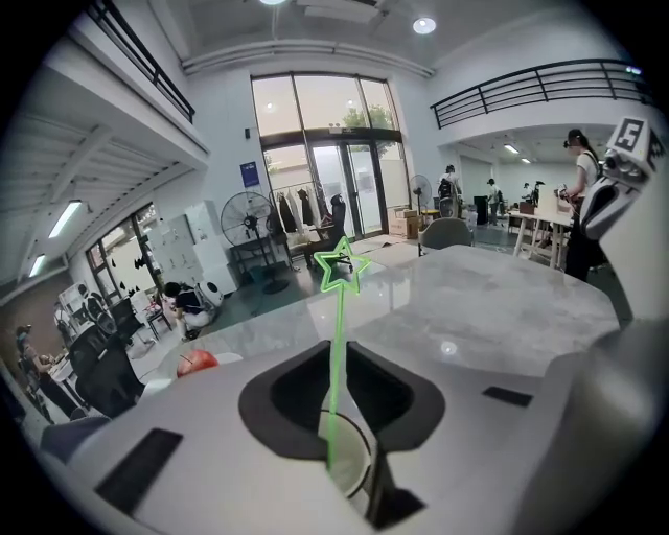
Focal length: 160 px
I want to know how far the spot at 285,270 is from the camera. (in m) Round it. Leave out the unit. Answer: 3.1
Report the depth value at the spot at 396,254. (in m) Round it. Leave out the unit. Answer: 2.7
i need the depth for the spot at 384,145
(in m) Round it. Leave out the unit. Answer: 3.4
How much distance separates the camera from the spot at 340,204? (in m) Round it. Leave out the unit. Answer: 2.3
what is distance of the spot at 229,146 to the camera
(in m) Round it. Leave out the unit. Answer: 2.2
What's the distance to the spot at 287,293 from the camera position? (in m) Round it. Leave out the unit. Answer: 2.2
